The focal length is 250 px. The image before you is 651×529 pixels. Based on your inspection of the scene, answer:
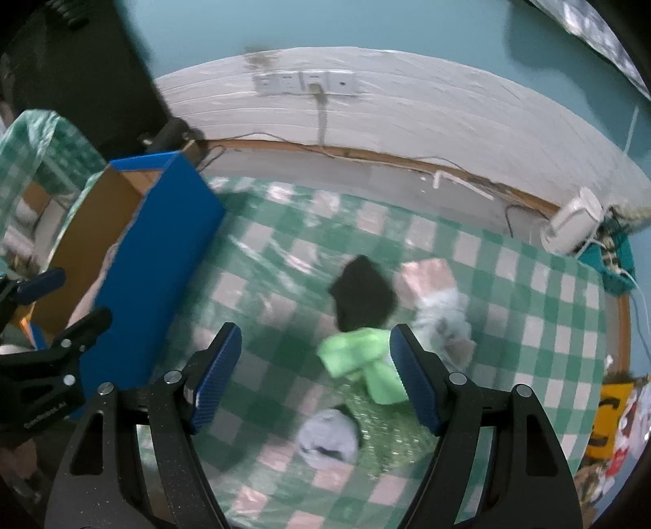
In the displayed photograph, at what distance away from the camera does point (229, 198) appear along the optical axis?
0.314 meters

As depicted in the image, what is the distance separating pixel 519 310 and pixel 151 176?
507 mm

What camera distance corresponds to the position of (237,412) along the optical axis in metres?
0.218

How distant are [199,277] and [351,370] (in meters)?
0.194

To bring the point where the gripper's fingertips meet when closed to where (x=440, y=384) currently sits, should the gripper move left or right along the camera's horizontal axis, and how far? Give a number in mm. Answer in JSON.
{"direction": "right", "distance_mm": 40}

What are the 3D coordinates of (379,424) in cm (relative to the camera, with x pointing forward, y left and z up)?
(19.0, -5.9, -14.5)

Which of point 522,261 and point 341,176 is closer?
point 522,261

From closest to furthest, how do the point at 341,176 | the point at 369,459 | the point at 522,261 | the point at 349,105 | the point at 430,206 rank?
the point at 369,459 < the point at 522,261 < the point at 349,105 < the point at 430,206 < the point at 341,176

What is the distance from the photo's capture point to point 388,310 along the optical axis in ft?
0.757

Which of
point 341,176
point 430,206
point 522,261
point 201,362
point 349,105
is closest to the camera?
point 201,362

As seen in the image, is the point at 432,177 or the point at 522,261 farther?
the point at 432,177

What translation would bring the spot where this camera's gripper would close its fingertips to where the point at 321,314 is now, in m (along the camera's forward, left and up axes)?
(0.127, -0.006, -0.015)

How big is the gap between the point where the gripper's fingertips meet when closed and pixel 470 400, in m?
0.085

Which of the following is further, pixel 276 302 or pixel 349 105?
pixel 349 105

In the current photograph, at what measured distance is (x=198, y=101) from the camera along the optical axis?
76.7 cm

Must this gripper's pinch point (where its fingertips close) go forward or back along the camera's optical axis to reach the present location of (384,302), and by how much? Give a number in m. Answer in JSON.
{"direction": "forward", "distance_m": 0.090}

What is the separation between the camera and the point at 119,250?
173 mm

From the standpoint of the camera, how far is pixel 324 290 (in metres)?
0.265

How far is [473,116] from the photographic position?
0.515 m

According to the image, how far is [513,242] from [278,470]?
364mm

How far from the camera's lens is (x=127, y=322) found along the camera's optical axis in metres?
0.192

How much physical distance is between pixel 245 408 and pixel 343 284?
0.532 ft

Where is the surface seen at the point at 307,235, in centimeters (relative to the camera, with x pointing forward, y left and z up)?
(28.7, 0.8, 3.3)

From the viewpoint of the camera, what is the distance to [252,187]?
0.312 meters

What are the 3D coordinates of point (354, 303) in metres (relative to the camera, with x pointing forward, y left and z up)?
(0.215, -0.034, -0.034)

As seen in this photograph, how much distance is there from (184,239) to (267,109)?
28.49 inches

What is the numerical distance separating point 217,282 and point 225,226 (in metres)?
0.071
